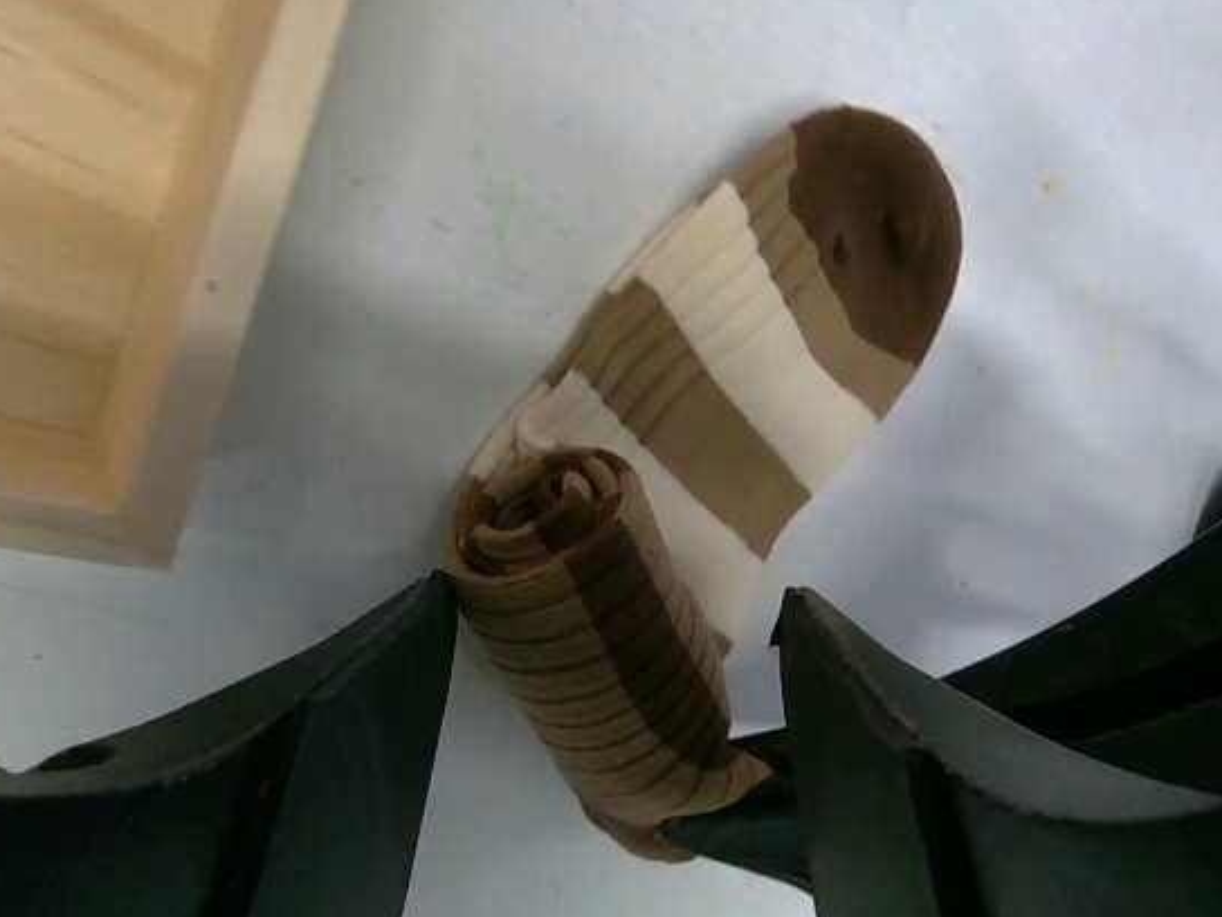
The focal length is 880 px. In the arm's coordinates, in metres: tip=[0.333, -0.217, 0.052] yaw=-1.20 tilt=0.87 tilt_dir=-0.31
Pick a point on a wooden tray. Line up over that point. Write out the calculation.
Wooden tray: pixel (126, 97)
Spot straight below the gripper: (592, 590)
Error right in the picture ≈ -0.059 m
Error up in the picture ≈ 0.078 m
Picture right, in the arm's axes = (cos(yaw), sin(yaw)) = (cos(-1.20), sin(-1.20)) = (0.362, -0.932)
Picture up, in the arm's axes = (-sin(yaw), cos(yaw)) = (0.932, 0.362)
Move = error right × picture right + error up × picture up = -0.059 × (0.362, -0.932) + 0.078 × (0.932, 0.362) = (0.051, 0.083) m
Target = tip + move = (0.333, -0.217) + (0.051, 0.083) = (0.384, -0.134) m
Distance to move = √(0.051² + 0.083²) = 0.097 m
Lined up before moving (within 0.02 m)? 0.097 ≥ 0.02, so no
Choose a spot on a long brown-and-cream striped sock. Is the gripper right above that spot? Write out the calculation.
Long brown-and-cream striped sock: pixel (625, 504)
Spot straight below the gripper: (592, 590)
Error right in the picture ≈ 0.009 m
Error up in the picture ≈ 0.014 m
Picture right, in the arm's axes = (cos(yaw), sin(yaw)) = (cos(-1.20), sin(-1.20)) = (0.362, -0.932)
Picture up, in the arm's axes = (-sin(yaw), cos(yaw)) = (0.932, 0.362)
Move = error right × picture right + error up × picture up = 0.009 × (0.362, -0.932) + 0.014 × (0.932, 0.362) = (0.016, -0.003) m
Target = tip + move = (0.333, -0.217) + (0.016, -0.003) = (0.349, -0.220) m
Distance to move = √(0.016² + (-0.003)²) = 0.016 m
Lined up (within 0.02 m)? 0.016 < 0.02, so yes
